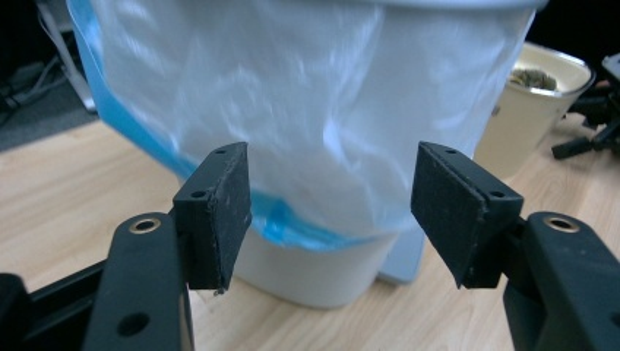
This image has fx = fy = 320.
Checking: how far is the point at (413, 307) from my camera right now? Reply in plain English. Depth: 27.7 cm.
What's the range from the camera to the blue hem at (275, 220)? Reply in plain English. (Use "absent" if it's out of view.) Estimated at 14.9 cm.
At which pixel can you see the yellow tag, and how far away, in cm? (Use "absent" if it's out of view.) absent
